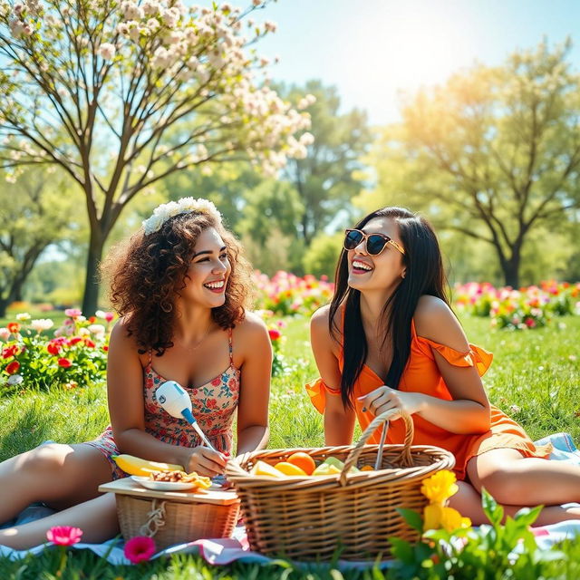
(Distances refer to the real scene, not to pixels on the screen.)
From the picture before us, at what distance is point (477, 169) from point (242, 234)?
12528 millimetres

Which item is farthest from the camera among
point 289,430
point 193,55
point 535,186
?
point 535,186

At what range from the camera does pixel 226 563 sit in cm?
205

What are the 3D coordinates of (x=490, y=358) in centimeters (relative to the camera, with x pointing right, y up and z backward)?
(88, -30, -293)

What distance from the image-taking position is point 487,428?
2668 mm

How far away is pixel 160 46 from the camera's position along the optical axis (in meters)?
7.82

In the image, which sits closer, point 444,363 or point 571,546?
point 571,546

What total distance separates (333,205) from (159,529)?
35.9 metres

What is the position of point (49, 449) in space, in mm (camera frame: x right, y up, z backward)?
(-907, -600, -2516)

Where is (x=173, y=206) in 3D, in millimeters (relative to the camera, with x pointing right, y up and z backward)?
(-532, 383, -3051)

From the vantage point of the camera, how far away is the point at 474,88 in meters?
23.4

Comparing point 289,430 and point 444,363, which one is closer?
point 444,363

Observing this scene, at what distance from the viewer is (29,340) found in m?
5.09

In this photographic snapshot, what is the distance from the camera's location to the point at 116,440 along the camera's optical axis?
108 inches

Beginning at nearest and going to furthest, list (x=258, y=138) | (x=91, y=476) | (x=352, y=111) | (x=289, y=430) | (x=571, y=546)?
(x=571, y=546) < (x=91, y=476) < (x=289, y=430) < (x=258, y=138) < (x=352, y=111)

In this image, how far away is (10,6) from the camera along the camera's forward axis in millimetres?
6953

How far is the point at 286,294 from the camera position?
11.7m

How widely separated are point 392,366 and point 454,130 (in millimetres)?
22425

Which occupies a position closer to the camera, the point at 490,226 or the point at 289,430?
the point at 289,430

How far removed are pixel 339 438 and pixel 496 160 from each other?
22.9 m

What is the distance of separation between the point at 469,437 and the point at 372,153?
2398cm

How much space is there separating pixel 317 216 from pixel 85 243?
14464 mm

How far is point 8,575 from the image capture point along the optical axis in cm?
201
